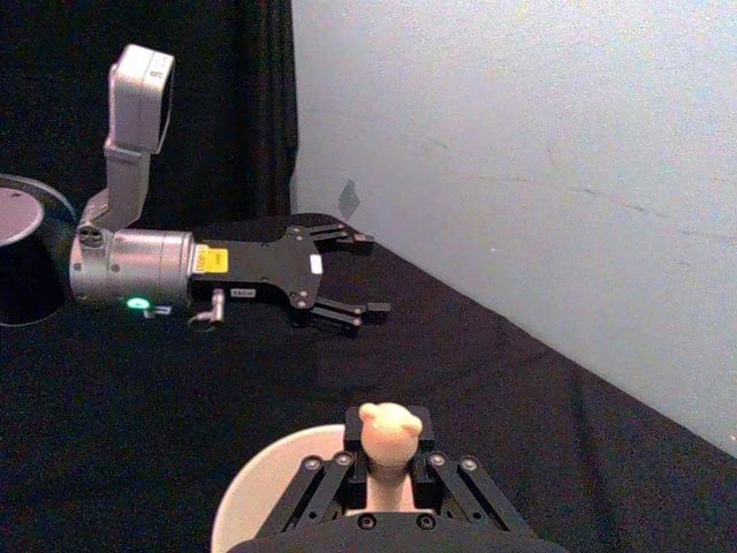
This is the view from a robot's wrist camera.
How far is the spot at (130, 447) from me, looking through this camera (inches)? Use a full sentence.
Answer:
The photo places the spot at (130, 447) at a depth of 13.6 in.
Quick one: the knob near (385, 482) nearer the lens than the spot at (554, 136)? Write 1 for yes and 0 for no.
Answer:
1
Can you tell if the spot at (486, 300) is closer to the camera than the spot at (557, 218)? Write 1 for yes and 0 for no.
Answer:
0
